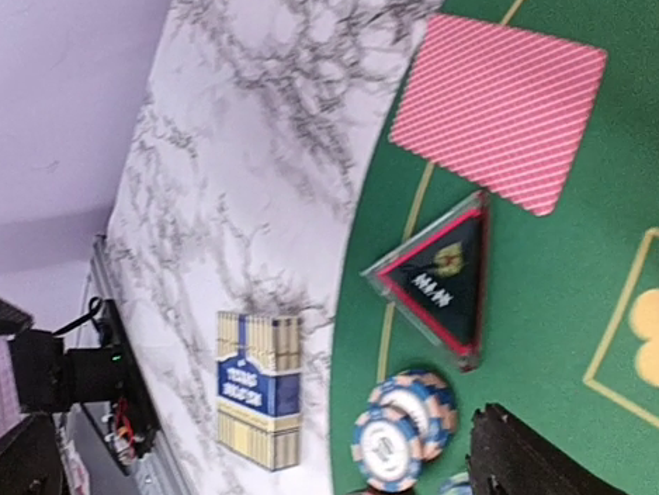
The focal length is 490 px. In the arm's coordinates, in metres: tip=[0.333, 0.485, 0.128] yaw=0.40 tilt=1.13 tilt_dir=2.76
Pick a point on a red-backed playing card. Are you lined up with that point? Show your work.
Red-backed playing card: pixel (496, 101)
Where the gripper would land, going straight down: (516, 377)
Gap right in the picture ≈ 0.005 m, after correcting for the viewing angle (in raw pixels, the point is left of the landing spot)
Gap up in the picture ≈ 0.107 m
Picture right, in the arm's axes = (cos(yaw), sin(yaw)) = (cos(0.40), sin(0.40)) = (0.921, 0.389)
Picture up, in the arm's axes = (-sin(yaw), cos(yaw)) = (-0.389, 0.921)
Move = gap right × picture right + gap up × picture up = 0.005 × (0.921, 0.389) + 0.107 × (-0.389, 0.921) = (-0.037, 0.100) m
New position = tip + move = (0.333, 0.485) + (-0.037, 0.100) = (0.296, 0.585) m
Distance to move = √((-0.037)² + 0.100²) = 0.107 m
Lined up (within 0.02 m)? 0.107 ≥ 0.02, so no
